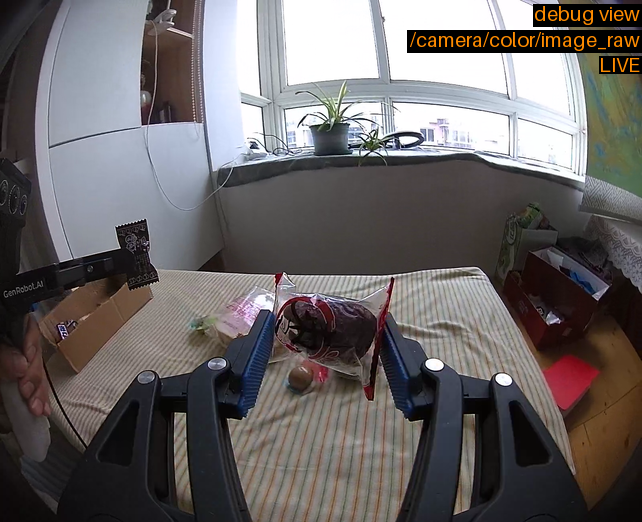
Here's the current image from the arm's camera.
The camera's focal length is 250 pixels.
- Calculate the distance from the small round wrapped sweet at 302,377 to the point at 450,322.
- Roughly 21.4 cm
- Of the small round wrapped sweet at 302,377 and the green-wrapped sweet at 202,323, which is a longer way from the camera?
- The green-wrapped sweet
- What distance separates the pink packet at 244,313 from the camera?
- Roughly 31.2 cm
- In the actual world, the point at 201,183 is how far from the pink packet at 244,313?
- Roughly 69.0 cm
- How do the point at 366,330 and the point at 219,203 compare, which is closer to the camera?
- The point at 366,330
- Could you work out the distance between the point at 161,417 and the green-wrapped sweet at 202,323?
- Roughly 30.0 cm
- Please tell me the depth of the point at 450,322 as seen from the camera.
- Roughly 30.5 cm
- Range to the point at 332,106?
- Roughly 76.1 cm
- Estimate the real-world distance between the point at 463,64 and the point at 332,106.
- Roughly 114.7 cm
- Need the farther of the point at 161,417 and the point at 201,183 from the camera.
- The point at 201,183
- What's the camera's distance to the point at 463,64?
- Roughly 103.4 cm
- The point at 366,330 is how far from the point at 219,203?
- Roughly 93.4 cm
